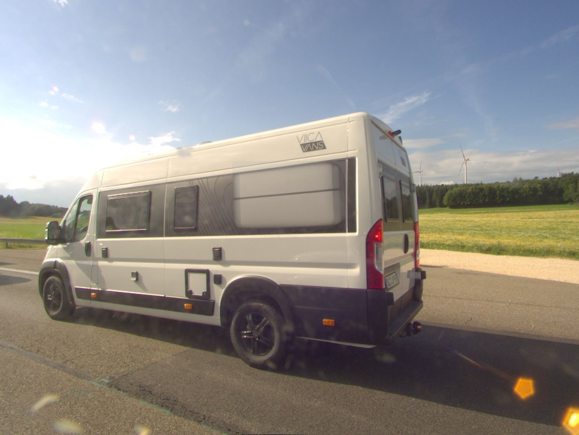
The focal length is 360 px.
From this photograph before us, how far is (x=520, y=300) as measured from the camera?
24.6ft

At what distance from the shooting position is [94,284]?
5109mm

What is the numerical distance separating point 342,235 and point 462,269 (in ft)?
37.8

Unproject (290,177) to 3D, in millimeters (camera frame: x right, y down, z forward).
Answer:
(2, -388, 3612)

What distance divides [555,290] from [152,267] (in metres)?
9.26

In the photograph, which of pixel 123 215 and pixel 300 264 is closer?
pixel 300 264

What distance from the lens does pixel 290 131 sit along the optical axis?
3709 mm

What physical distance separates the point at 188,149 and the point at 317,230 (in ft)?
6.73

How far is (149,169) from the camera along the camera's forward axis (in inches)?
186

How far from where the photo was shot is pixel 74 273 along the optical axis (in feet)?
17.6

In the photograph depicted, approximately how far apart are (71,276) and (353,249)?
180 inches

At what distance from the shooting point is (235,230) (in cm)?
393

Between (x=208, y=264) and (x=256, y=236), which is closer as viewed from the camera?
(x=256, y=236)

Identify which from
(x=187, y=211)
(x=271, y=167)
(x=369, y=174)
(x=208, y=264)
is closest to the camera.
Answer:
(x=369, y=174)

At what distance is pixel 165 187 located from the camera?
447cm

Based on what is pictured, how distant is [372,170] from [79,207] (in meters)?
4.54

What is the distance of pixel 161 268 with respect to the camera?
442cm

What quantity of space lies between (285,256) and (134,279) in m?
2.28

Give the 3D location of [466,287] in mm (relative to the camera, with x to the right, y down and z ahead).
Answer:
(4405, 1677, 9066)

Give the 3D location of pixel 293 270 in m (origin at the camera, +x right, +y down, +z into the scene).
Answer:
(0.04, 0.50, 3.51)

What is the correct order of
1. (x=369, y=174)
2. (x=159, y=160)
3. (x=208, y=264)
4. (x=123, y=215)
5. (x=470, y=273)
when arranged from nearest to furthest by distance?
1. (x=369, y=174)
2. (x=208, y=264)
3. (x=159, y=160)
4. (x=123, y=215)
5. (x=470, y=273)

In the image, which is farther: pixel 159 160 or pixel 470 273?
pixel 470 273

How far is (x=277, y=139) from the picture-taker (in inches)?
149
